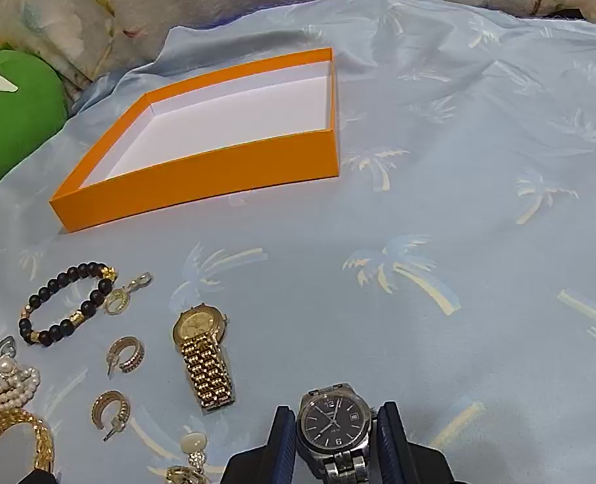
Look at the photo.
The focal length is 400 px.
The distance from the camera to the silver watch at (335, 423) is 0.11 m.
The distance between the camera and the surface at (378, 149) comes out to 0.25 m.
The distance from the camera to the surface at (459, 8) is 0.36 m.
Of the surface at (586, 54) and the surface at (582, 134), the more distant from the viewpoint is the surface at (586, 54).
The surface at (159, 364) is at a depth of 0.16 m.
